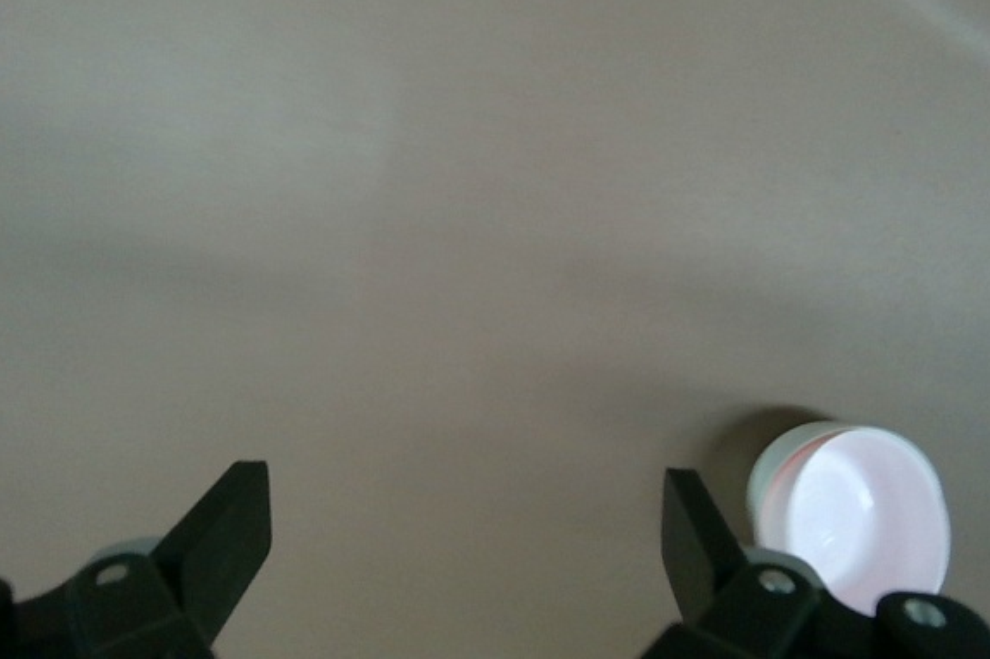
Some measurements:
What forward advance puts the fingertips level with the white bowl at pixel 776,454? 269 millimeters.
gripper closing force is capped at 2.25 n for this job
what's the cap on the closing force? the closing force is capped at 2.25 n.
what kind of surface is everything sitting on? a plain, smooth greyish-beige surface
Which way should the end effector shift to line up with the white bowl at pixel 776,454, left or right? Right.
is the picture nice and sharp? not really, it's a bit soft and grainy with fairly dim lighting.
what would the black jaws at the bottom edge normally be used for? they're for gripping and picking things up.
